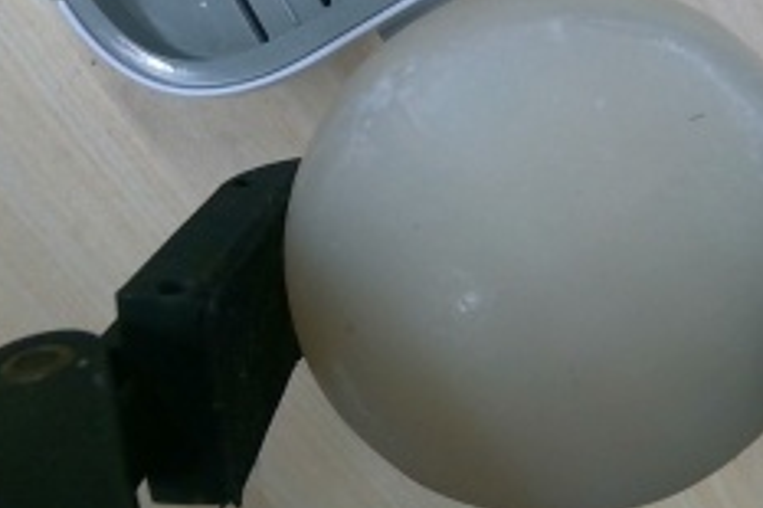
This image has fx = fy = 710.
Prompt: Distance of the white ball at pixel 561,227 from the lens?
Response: I'd say 75 mm.

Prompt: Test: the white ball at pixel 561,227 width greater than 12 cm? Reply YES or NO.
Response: NO

